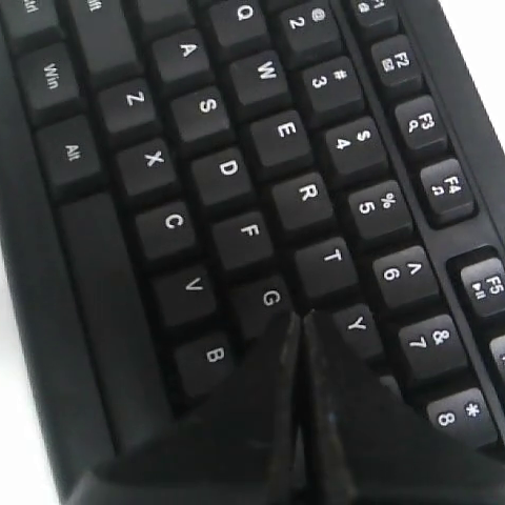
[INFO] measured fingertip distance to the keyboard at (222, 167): 61mm.
